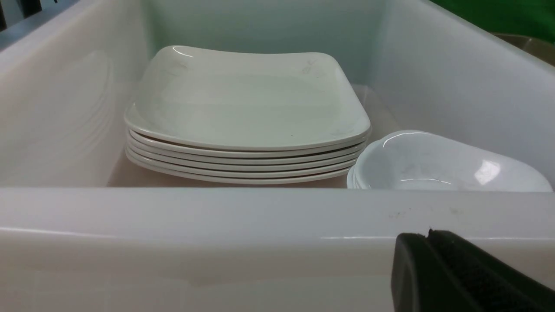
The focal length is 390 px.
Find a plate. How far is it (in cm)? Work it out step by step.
Pixel: (222, 100)
Endpoints: (137, 94), (361, 106)
Span in pixels = √((361 − 137)² + (106 − 94)²) = 224 px
Physical span ≈ 24.0 cm
Distance = focal length × physical span ÷ span in pixels = 390 × 24.0 ÷ 224 = 41.8 cm
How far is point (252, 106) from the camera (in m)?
0.45
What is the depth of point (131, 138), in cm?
34.7
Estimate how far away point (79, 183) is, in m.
0.32
